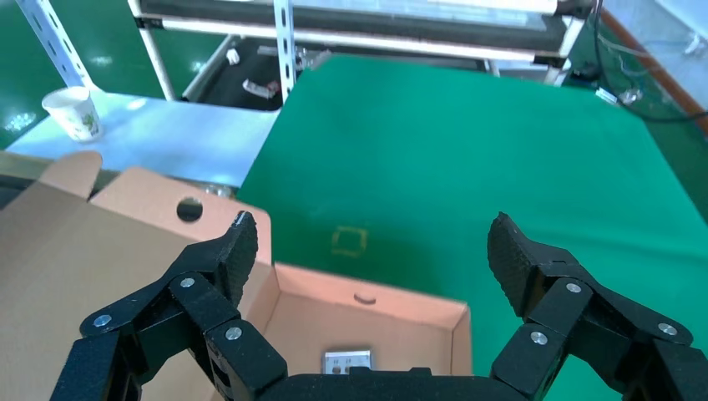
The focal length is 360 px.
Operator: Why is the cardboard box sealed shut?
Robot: The cardboard box isn't sealed; its lid is open.
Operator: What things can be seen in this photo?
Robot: A black gripper, a cardboard box, a cup, metal racks and cables
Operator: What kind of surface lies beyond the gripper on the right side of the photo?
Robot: A smooth green work surface
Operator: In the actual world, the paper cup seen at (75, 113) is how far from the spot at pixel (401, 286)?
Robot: About 673 millimeters.
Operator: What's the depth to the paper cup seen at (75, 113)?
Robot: The depth is 660 millimeters.
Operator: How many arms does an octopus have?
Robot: An octopus has eight arms.
